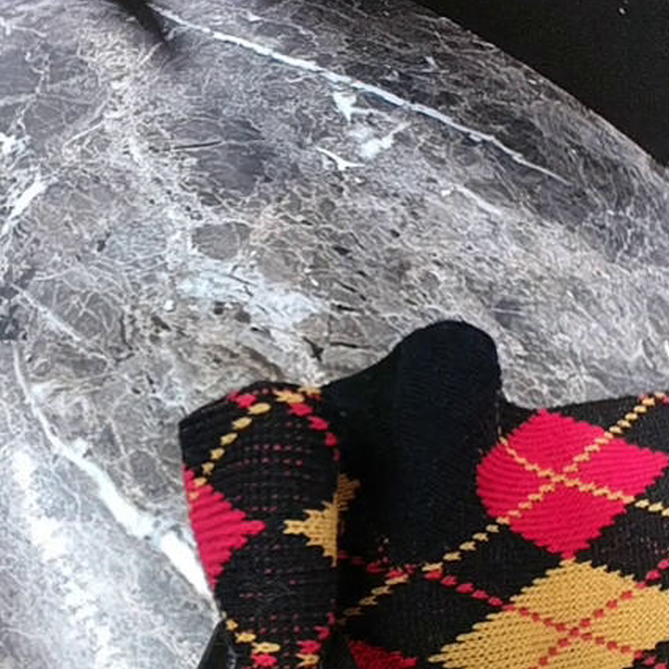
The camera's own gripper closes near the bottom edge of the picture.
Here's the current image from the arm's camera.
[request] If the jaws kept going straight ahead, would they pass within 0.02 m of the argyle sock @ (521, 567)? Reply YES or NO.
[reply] NO
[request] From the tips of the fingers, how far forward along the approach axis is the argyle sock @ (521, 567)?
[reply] approx. 0.4 in
